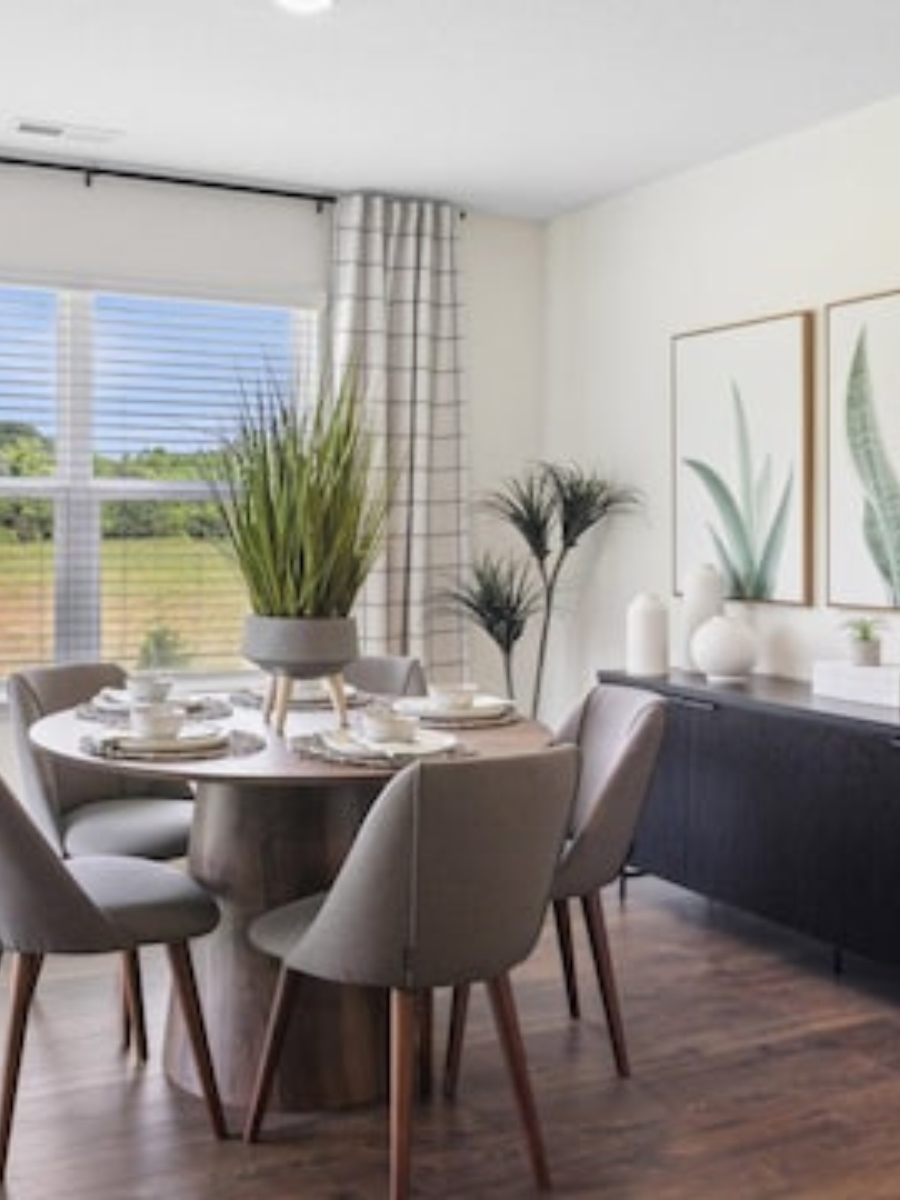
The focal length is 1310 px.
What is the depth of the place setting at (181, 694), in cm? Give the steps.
Edge pixels: (86, 702), (232, 698)
True span ≈ 34.9 cm
Span in pixels = √((232 - 86)² + (702 - 698)²) = 146 px
Depth = focal length × true span / span in pixels = 1310 × 34.9 / 146 = 313.1 cm
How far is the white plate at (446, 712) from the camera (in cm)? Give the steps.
Edge pixels: (395, 710), (515, 708)
True span ≈ 28.8 cm
Span in pixels = √((515 - 395)² + (710 - 708)²) = 120 px
Depth = focal length × true span / span in pixels = 1310 × 28.8 / 120 = 314.4 cm
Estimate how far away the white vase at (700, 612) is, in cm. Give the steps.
Edge pixels: (698, 564), (696, 668)
True span ≈ 34.8 cm
Span in pixels = √((698 - 696)² + (668 - 564)²) = 104 px
Depth = focal length × true span / span in pixels = 1310 × 34.8 / 104 = 438.3 cm
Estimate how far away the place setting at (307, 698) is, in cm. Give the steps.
Edge pixels: (227, 696), (372, 696)
True span ≈ 38.1 cm
Span in pixels = 372 - 227 = 145 px
Depth = focal length × true span / span in pixels = 1310 × 38.1 / 145 = 344.2 cm
